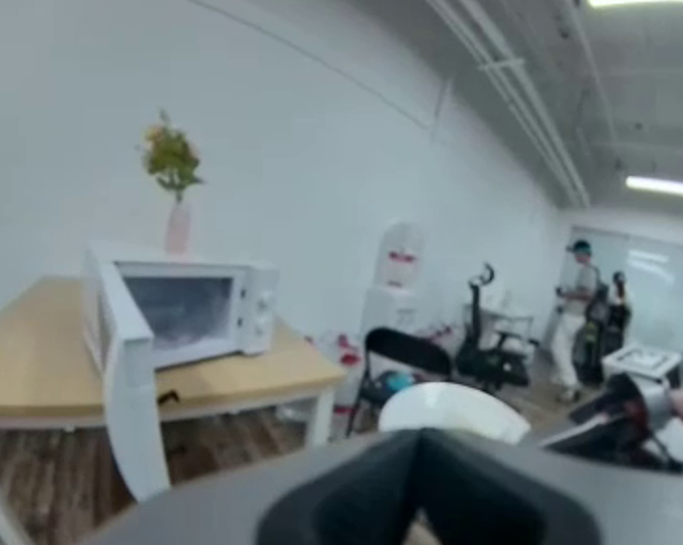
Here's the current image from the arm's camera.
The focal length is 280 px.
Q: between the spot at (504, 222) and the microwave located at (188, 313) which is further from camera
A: the spot at (504, 222)
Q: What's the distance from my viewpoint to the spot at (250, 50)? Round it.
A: 134 cm
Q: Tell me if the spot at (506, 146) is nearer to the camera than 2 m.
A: no
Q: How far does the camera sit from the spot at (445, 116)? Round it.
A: 220 cm
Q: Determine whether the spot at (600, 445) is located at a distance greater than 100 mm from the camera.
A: yes
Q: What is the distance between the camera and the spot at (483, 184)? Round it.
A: 266 cm
